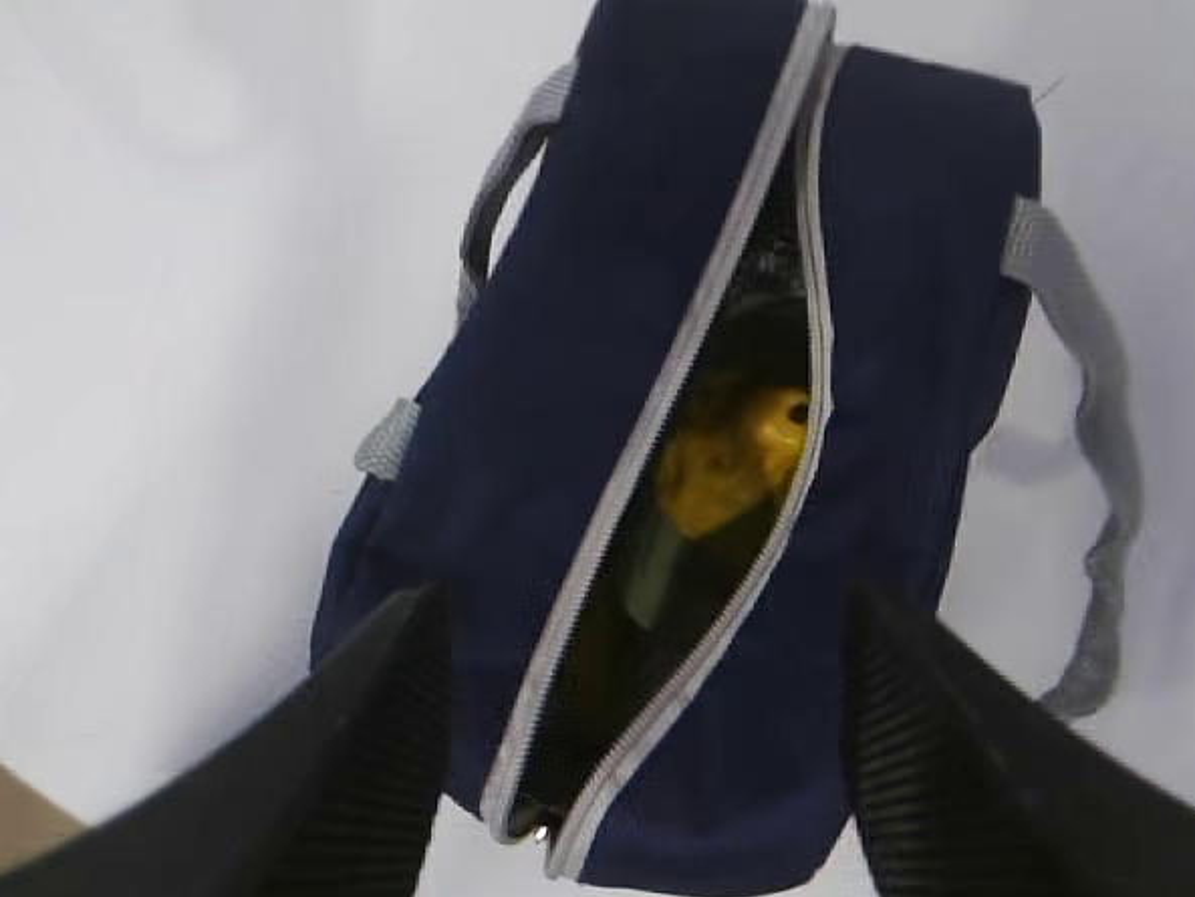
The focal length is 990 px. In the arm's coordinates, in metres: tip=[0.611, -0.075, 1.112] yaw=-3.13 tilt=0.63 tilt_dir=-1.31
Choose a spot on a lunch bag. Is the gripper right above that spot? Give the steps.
Lunch bag: pixel (885, 299)
Going straight down, the gripper lands at: (716, 639)
Gap right in the picture ≈ 0.043 m
Gap up in the picture ≈ 0.080 m
Picture right, in the arm's axes = (cos(yaw), sin(yaw)) = (cos(-3.13), sin(-3.13)) = (-1.000, -0.012)
Picture up, in the arm's axes = (-sin(yaw), cos(yaw)) = (0.012, -1.000)
Move = gap right * picture right + gap up * picture up = 0.043 * (-1.000, -0.012) + 0.080 * (0.012, -1.000) = (-0.042, -0.081) m
Goal = tip + move = (0.611, -0.075) + (-0.042, -0.081) = (0.569, -0.156) m
Length of the move = sqrt((-0.042)^2 + (-0.081)^2) = 0.091 m
Lined up (within 0.02 m)? 0.091 >= 0.02, so no
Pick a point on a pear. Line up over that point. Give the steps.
Pear: pixel (726, 458)
Going straight down, the gripper lands at: (716, 639)
Gap right in the picture ≈ 0.000 m
Gap up in the picture ≈ 0.054 m
Picture right, in the arm's axes = (cos(yaw), sin(yaw)) = (cos(-3.13), sin(-3.13)) = (-1.000, -0.012)
Picture up, in the arm's axes = (-sin(yaw), cos(yaw)) = (0.012, -1.000)
Move = gap right * picture right + gap up * picture up = 0.000 * (-1.000, -0.012) + 0.054 * (0.012, -1.000) = (0.001, -0.054) m
Goal = tip + move = (0.611, -0.075) + (0.001, -0.054) = (0.612, -0.129) m
Length of the move = sqrt(0.001^2 + (-0.054)^2) = 0.054 m
Lined up already (within 0.02 m)? 0.054 >= 0.02, so no
